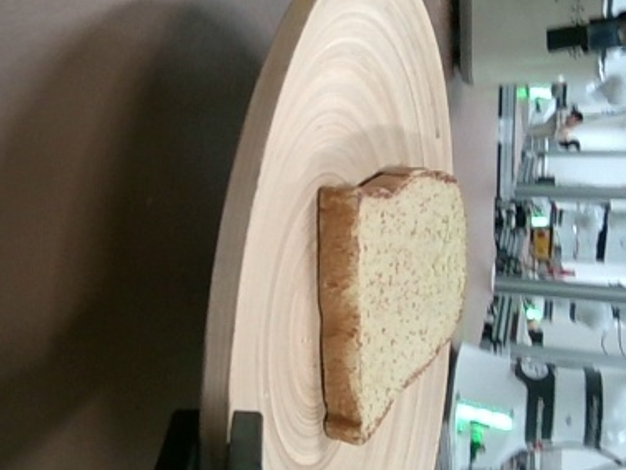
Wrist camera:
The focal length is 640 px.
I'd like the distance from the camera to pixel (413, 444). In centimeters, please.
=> 34.0
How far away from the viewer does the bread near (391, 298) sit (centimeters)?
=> 26.2
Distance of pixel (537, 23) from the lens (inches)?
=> 30.8
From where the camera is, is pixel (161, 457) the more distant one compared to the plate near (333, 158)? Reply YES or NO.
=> NO.
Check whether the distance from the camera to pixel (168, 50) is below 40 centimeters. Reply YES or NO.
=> YES.
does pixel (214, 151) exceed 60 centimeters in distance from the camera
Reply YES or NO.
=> NO.
